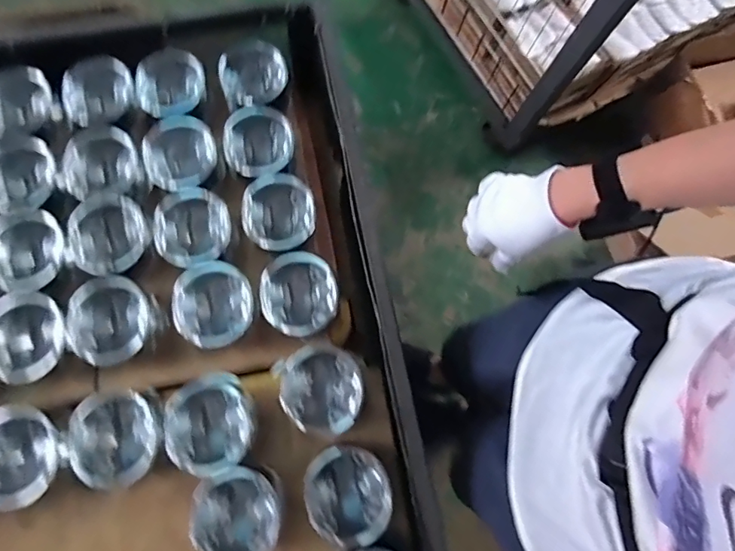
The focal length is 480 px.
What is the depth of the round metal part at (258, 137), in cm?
79.2
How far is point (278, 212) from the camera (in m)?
0.73
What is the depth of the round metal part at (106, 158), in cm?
76.8
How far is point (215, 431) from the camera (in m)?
0.64
